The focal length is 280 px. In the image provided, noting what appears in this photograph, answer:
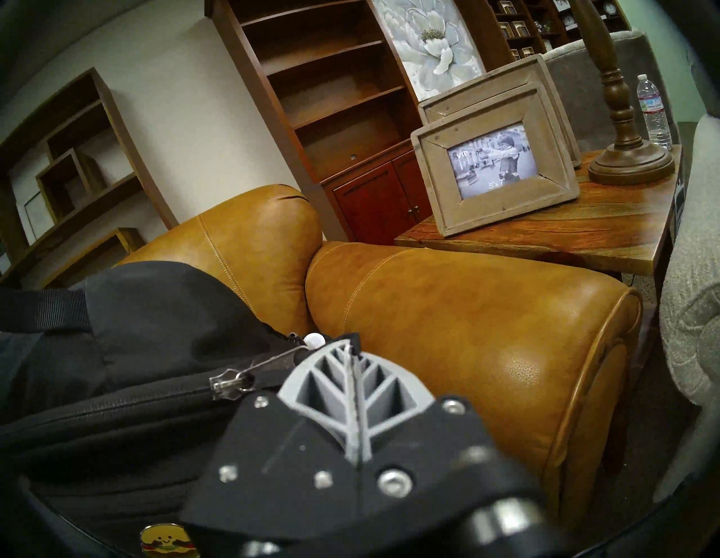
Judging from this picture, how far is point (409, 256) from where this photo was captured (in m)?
0.47

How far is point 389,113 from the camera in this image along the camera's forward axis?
6.304ft

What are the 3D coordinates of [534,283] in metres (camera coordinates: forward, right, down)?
(0.267, 0.184, 0.011)

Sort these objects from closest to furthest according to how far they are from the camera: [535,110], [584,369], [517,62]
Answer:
1. [584,369]
2. [535,110]
3. [517,62]

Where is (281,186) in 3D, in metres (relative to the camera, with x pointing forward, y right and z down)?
(0.827, -0.227, -0.265)

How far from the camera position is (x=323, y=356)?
0.340 ft

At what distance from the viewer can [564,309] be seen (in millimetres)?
225

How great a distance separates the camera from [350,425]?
6.8 cm

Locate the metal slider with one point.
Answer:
(230, 380)

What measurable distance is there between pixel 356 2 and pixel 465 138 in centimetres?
169.7

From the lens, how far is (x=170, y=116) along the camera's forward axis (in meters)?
1.39

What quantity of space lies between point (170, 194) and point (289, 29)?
1.24 m

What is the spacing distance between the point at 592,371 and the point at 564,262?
0.794 ft

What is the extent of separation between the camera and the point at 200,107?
145.1 centimetres

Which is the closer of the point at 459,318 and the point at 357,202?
the point at 459,318

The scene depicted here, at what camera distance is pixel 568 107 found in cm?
124.7

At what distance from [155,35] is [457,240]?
2075mm

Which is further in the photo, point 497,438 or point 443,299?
point 443,299
